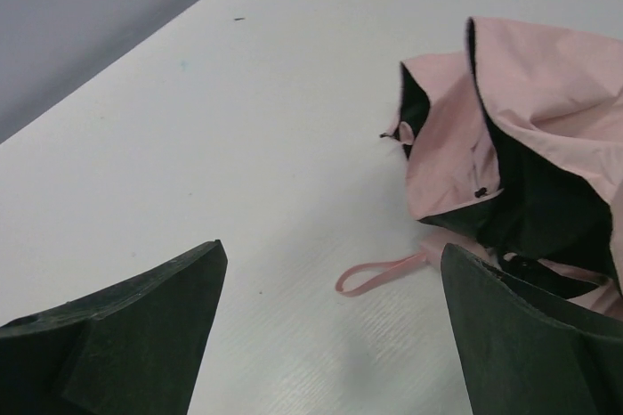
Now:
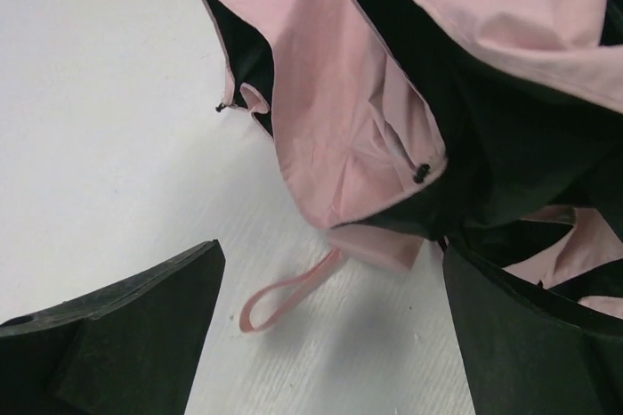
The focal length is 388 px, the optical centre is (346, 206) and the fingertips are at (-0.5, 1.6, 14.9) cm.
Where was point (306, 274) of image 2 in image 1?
[396, 265]
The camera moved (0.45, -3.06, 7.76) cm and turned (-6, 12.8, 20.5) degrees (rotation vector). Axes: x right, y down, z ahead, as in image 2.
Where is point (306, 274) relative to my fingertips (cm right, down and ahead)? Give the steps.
Match in image 1: (396, 265)
Lens distortion: small
With the camera's turn undone = (396, 265) rotated by (6, -12.8, -20.5) degrees = (321, 219)
Shift in y = 219 - 274 = -55 px
Pixels from centre = 219 - 206 = 13 px
Depth = (focal length · move down - pixels from centre · move ahead) / shift = (388 · (-3.06) - 13 · 7.76) / (-55) = (-1187.28 - 100.88) / (-55) = -1288.16 / (-55) = 23.4 cm
Right of the camera = (x - centre x) · depth / focal length = (306 - 346) · 23.4 / 388 = -2.4 cm
Down from the camera = (y - centre y) · depth / focal length = (274 - 206) · 23.4 / 388 = 4.1 cm
Offset = (right, down, depth) - fingertips = (-2.4, 4.1, 23.4) - (-0.5, 1.6, 14.9) = (-1.9, 2.5, 8.5) cm
Between the fingers? no
